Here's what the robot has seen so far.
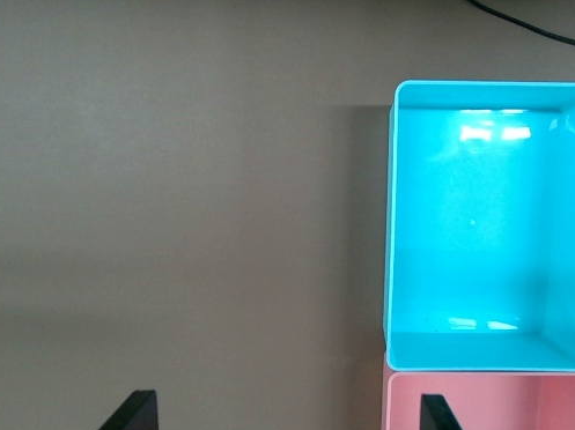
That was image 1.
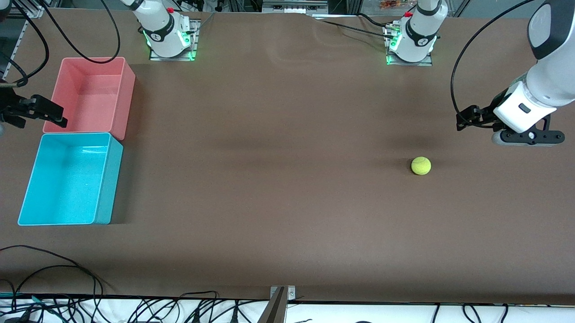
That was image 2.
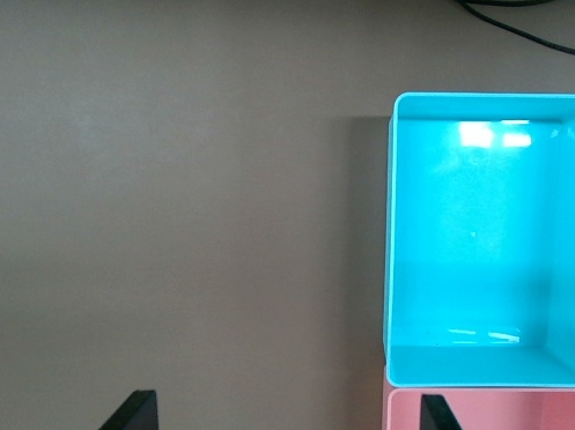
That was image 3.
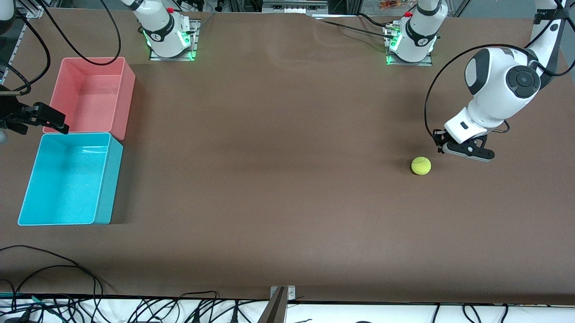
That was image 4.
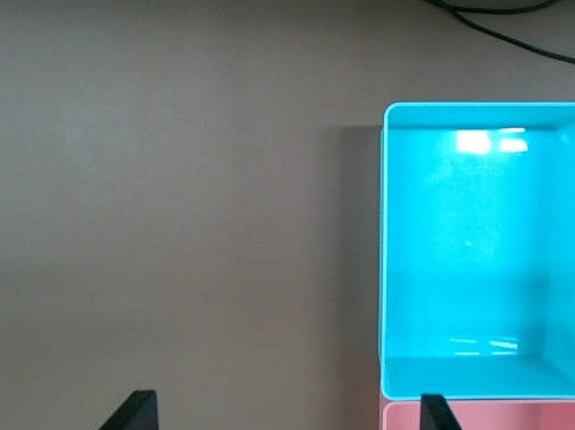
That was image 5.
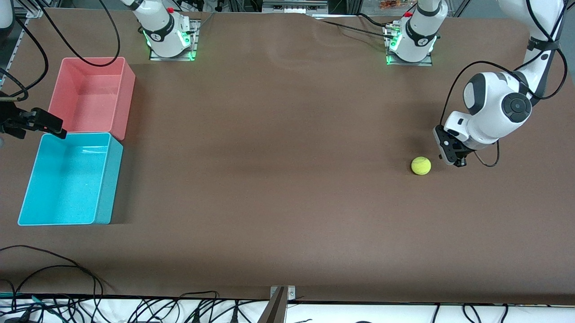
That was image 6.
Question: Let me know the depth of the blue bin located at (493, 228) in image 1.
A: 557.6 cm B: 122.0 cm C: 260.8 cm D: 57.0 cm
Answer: D

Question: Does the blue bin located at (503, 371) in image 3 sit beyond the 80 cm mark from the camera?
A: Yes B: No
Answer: B

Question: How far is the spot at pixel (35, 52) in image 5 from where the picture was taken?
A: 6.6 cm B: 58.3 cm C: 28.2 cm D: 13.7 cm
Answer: B

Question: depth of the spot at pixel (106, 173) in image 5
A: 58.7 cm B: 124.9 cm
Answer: A

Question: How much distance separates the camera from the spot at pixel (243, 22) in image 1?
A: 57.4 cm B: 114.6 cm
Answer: A

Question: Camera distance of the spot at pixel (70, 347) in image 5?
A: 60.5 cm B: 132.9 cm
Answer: A

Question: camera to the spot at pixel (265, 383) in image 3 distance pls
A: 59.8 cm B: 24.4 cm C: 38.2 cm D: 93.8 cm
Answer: A

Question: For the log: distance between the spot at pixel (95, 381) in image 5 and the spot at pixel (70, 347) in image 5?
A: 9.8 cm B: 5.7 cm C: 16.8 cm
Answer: B

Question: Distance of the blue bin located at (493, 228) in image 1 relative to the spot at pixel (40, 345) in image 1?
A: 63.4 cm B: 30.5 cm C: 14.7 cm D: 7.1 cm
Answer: A

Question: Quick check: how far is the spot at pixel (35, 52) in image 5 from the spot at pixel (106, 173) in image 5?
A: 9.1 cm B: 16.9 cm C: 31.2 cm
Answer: B

